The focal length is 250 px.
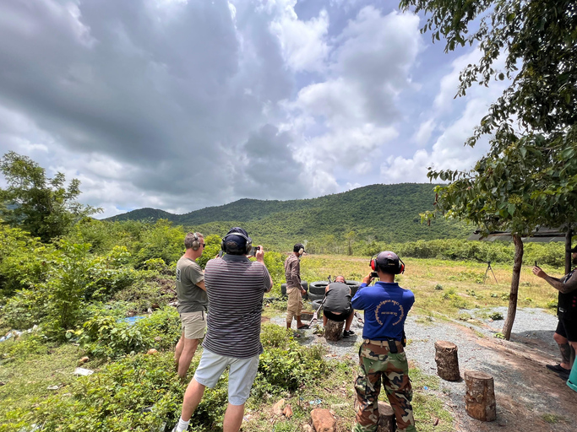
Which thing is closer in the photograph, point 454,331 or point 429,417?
point 429,417

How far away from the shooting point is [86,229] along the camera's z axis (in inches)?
514

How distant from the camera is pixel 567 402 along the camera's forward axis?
3475 millimetres

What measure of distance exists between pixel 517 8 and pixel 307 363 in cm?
594

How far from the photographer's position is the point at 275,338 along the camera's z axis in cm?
496

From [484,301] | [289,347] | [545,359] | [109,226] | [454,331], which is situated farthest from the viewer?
[109,226]

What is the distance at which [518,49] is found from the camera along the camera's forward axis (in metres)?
3.65

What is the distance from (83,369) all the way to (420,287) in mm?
14409

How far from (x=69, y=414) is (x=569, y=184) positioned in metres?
5.00

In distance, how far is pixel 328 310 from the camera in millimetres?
5301

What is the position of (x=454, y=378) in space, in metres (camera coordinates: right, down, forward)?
(2.70, 2.63, 3.99)

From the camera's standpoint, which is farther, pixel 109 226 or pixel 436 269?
pixel 436 269

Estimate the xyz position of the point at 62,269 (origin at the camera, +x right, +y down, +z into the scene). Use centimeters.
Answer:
(-497, 119, 576)

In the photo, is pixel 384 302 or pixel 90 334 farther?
pixel 90 334

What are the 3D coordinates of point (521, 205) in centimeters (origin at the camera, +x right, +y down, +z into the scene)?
(237, -11, 247)

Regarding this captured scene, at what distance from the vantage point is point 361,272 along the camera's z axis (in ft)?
64.5

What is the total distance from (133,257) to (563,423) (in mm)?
13834

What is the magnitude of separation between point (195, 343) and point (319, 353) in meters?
2.19

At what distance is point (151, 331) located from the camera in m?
5.14

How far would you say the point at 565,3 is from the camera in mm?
2696

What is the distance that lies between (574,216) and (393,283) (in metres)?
2.43

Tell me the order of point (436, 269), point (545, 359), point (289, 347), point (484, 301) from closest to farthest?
point (289, 347), point (545, 359), point (484, 301), point (436, 269)

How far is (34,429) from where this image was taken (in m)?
2.32
